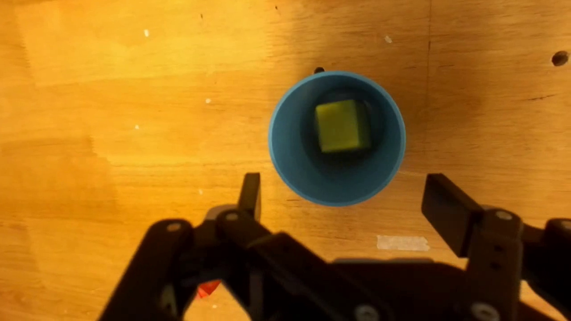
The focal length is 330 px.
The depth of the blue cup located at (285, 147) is 20.4 cm.
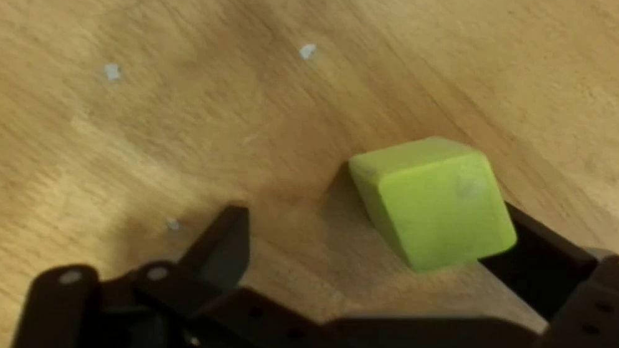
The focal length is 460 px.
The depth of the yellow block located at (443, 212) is 12.2 cm.
